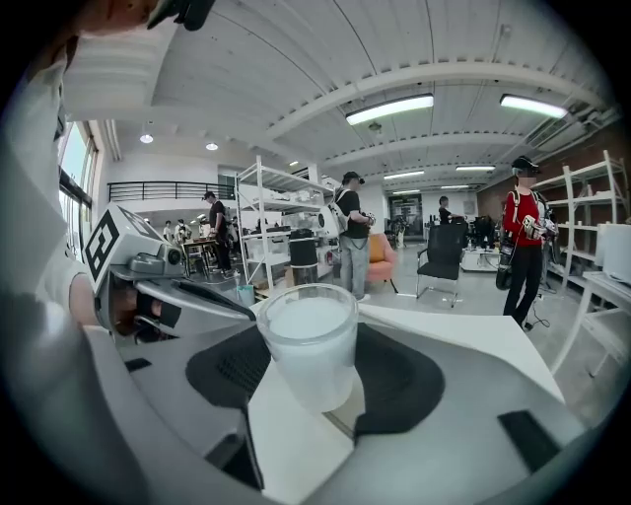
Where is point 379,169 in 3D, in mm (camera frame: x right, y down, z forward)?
(2237, -2804, 4533)

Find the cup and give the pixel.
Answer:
[308,345]

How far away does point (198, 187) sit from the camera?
6.025 m

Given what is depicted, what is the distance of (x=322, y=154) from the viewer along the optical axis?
3.532 meters

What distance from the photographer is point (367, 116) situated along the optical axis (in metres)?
1.619

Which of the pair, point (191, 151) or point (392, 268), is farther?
point (191, 151)

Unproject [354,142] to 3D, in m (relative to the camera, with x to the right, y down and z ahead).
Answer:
(0.948, -2.539, 2.998)

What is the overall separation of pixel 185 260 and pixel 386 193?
6.887m

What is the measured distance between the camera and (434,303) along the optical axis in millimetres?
1597

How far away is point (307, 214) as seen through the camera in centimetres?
261.9

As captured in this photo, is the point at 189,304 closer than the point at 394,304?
Yes

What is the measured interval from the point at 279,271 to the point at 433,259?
2.309 meters

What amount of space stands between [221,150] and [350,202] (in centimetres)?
776.2

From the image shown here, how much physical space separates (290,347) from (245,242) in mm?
2443

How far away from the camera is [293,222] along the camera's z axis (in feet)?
8.204

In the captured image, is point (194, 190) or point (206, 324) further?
point (194, 190)

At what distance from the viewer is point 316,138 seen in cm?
280.1

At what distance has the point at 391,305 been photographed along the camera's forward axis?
5.777 ft
